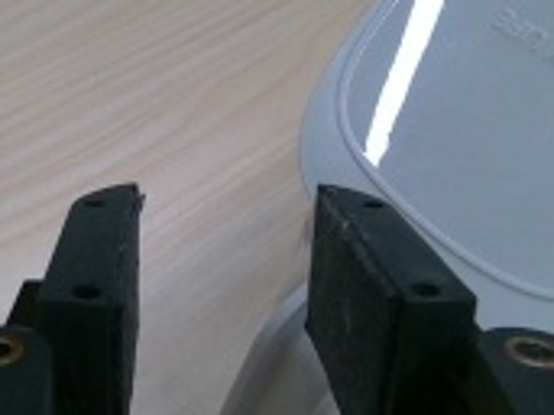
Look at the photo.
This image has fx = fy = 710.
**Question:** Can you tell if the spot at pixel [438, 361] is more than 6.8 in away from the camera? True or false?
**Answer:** False

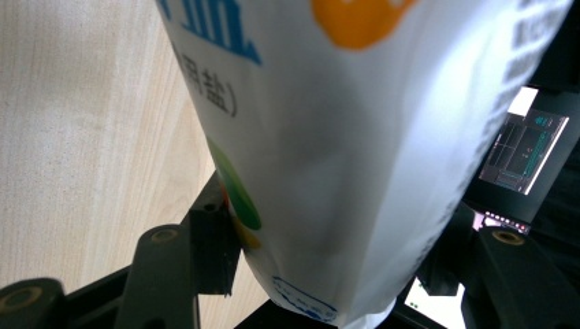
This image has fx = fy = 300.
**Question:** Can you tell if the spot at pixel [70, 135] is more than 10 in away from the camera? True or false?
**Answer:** False

